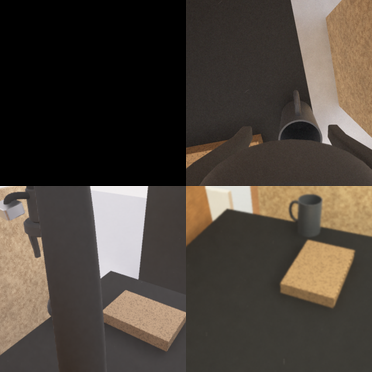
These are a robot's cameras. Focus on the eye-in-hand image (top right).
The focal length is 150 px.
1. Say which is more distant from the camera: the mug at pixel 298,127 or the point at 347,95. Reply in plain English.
My answer is the point at 347,95.
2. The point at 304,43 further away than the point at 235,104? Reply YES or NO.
YES
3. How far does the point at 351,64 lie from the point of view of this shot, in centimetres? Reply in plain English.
About 72.1 centimeters.
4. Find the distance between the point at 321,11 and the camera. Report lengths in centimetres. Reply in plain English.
Its depth is about 98.2 centimeters.
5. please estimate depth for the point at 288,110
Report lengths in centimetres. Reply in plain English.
Roughly 29.4 centimeters.
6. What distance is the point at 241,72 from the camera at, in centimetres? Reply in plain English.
Looks like 33.5 centimeters.
